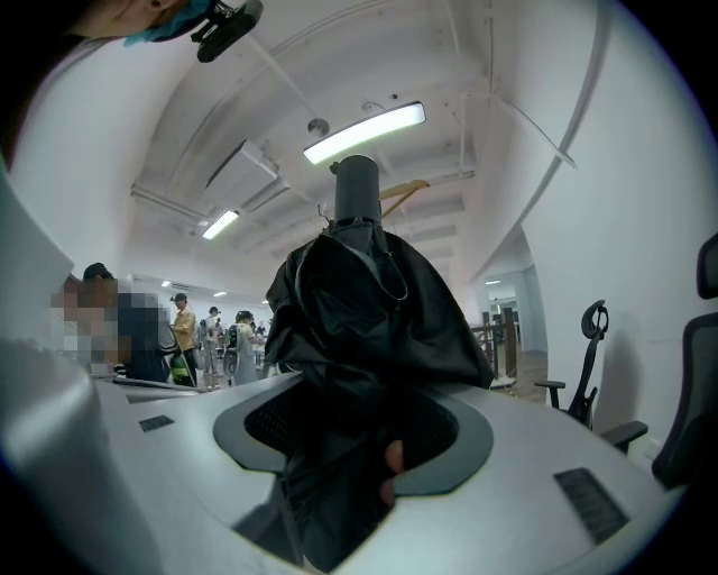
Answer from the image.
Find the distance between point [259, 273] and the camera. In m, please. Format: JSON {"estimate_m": 4.073}
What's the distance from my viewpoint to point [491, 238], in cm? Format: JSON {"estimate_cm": 222.7}
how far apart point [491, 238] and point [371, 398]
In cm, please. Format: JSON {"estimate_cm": 312.6}
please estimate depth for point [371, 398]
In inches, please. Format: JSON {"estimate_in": 3.3}
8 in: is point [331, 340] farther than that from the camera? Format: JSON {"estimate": false}
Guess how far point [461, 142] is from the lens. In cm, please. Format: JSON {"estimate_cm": 151.4}
